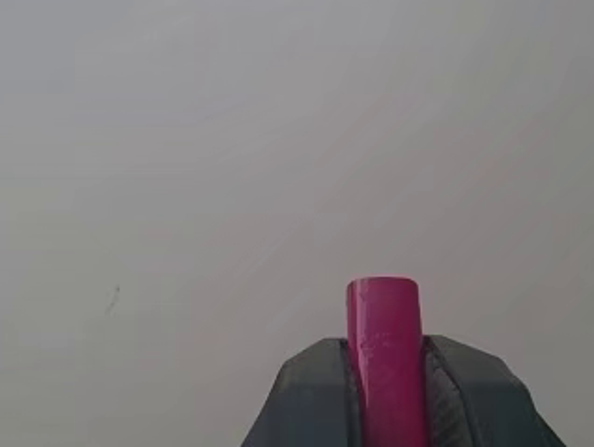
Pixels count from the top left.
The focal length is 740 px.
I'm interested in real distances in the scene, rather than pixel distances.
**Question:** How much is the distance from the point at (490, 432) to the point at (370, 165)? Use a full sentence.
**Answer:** Between the point at (490, 432) and the point at (370, 165), the distance is 6.9 cm.

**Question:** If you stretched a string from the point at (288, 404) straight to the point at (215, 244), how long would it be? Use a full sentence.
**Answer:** The actual distance between the point at (288, 404) and the point at (215, 244) is close to 5.1 cm.

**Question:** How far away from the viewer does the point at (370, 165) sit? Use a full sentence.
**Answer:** The camera depth at the point at (370, 165) is 13.1 cm.

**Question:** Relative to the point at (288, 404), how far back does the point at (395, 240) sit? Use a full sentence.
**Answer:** The front-to-back separation from the point at (288, 404) back to the point at (395, 240) is 4.7 cm.

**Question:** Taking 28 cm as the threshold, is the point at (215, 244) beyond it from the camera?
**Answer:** No.

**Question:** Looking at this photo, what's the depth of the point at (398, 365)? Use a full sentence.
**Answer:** Judging by eye, the point at (398, 365) is 9.0 cm from the camera.

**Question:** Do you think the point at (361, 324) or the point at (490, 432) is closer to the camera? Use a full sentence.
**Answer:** Weighing the point at (361, 324) against the point at (490, 432) for camera distance, the nearer is the point at (490, 432).

